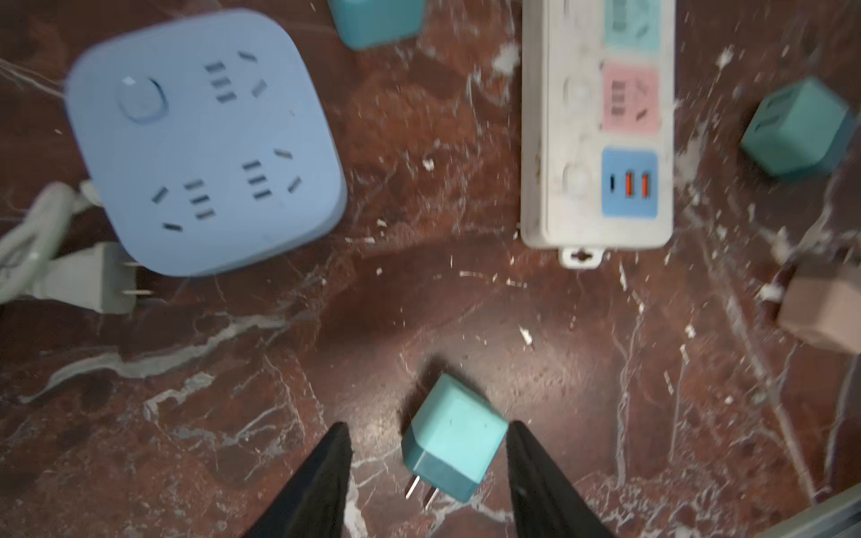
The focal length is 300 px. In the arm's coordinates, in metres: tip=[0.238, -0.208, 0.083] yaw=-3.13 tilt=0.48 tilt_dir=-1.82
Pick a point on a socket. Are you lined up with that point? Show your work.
Socket: at (629, 167)
Where the gripper would land: (407, 360)
Error right in the picture ≈ 0.118 m
Error up in the picture ≈ 0.101 m
Picture right, in the arm's axes = (cos(yaw), sin(yaw)) = (cos(-3.13), sin(-3.13)) = (-1.000, -0.012)
Picture up, in the arm's axes = (-sin(yaw), cos(yaw)) = (0.012, -1.000)
Move = error right × picture right + error up × picture up = 0.118 × (-1.000, -0.012) + 0.101 × (0.012, -1.000) = (-0.117, -0.102) m
Goal = tip + move = (0.238, -0.208) + (-0.117, -0.102) = (0.121, -0.310) m
Length of the move = √((-0.117)² + (-0.102)²) = 0.155 m
Lined up (within 0.02 m)? 0.155 ≥ 0.02, so no
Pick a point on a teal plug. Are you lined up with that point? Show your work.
Teal plug: at (452, 440)
Where the gripper would land: (407, 360)
Error right in the picture ≈ 0.022 m
Error up in the picture ≈ -0.031 m
Picture right, in the arm's axes = (cos(yaw), sin(yaw)) = (cos(-3.13), sin(-3.13)) = (-1.000, -0.012)
Picture up, in the arm's axes = (-sin(yaw), cos(yaw)) = (0.012, -1.000)
Move = error right × picture right + error up × picture up = 0.022 × (-1.000, -0.012) + (-0.031) × (0.012, -1.000) = (-0.022, 0.031) m
Goal = tip + move = (0.238, -0.208) + (-0.022, 0.031) = (0.216, -0.177) m
Length of the move = √((-0.022)² + 0.031²) = 0.038 m
Lined up (within 0.02 m)? 0.038 ≥ 0.02, so no
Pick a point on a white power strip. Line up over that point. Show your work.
White power strip: at (599, 47)
Where the gripper would land: (407, 360)
Error right in the picture ≈ 0.100 m
Error up in the picture ≈ 0.159 m
Picture right, in the arm's axes = (cos(yaw), sin(yaw)) = (cos(-3.13), sin(-3.13)) = (-1.000, -0.012)
Picture up, in the arm's axes = (-sin(yaw), cos(yaw)) = (0.012, -1.000)
Move = error right × picture right + error up × picture up = 0.100 × (-1.000, -0.012) + 0.159 × (0.012, -1.000) = (-0.098, -0.160) m
Goal = tip + move = (0.238, -0.208) + (-0.098, -0.160) = (0.140, -0.368) m
Length of the move = √((-0.098)² + (-0.160)²) = 0.188 m
Lined up already (within 0.02 m)? 0.188 ≥ 0.02, so no
